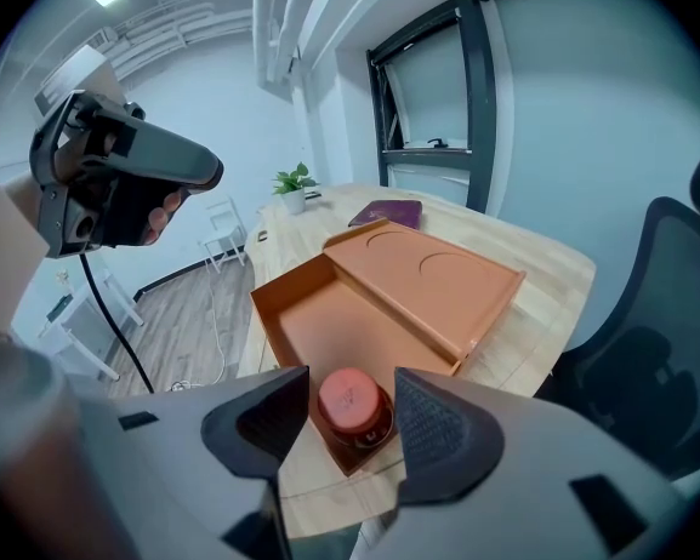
est. distance the small bottle near (352, 407) to the open orange box near (320, 323) (centimeters):
18.0
the open orange box near (320, 323) camera range (centimeters):
25.0
point (192, 315) to point (363, 447) dist (centimeters):
206.3
distance from camera to the small bottle near (352, 407) (centimeters):
7.5
point (363, 447) z-depth (centimeters):
8.4
point (362, 365) z distance from camera (centimeters):
19.2
